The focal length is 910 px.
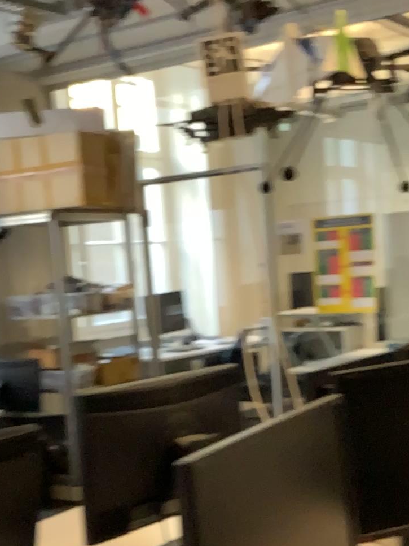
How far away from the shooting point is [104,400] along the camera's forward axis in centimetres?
208

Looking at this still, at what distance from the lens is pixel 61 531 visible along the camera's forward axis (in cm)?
212

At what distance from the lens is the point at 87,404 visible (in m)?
2.06

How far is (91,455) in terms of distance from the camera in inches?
81.0

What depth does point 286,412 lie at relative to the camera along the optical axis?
1578 millimetres

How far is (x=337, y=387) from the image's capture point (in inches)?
72.3
